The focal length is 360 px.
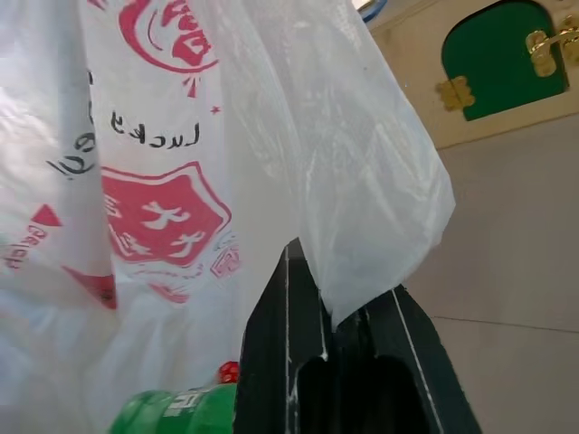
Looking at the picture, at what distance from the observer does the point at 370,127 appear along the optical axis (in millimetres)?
71

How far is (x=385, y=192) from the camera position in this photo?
66 mm

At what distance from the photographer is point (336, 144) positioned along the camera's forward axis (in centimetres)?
7.3

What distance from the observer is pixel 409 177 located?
0.067m

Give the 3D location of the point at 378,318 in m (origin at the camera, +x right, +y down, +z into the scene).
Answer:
(0.016, 0.017, 0.061)

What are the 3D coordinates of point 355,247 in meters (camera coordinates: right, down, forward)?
(0.013, 0.006, 0.064)

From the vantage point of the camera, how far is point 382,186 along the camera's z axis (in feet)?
0.219

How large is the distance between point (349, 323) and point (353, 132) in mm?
37

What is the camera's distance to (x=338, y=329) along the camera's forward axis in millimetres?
61

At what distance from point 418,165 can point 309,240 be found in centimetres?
2.5

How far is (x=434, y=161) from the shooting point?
70 millimetres

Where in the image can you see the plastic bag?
(163, 217)

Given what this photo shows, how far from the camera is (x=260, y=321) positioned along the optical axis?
0.202 feet
